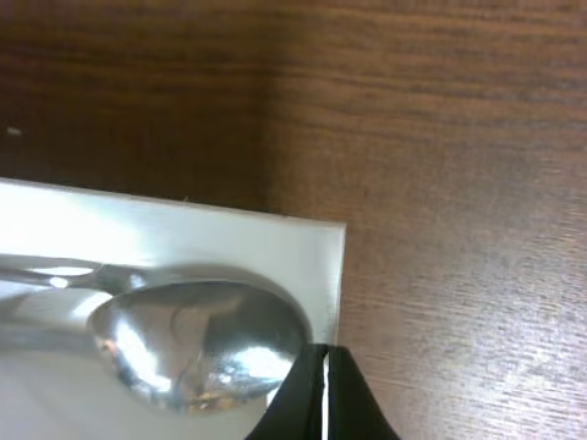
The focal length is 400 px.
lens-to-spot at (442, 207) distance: 5.1 inches.
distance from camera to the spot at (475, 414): 6.2 inches.
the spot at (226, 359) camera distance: 6.2 inches.
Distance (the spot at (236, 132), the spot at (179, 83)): 1.0 inches.
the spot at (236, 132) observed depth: 5.4 inches.
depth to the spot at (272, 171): 5.5 inches.
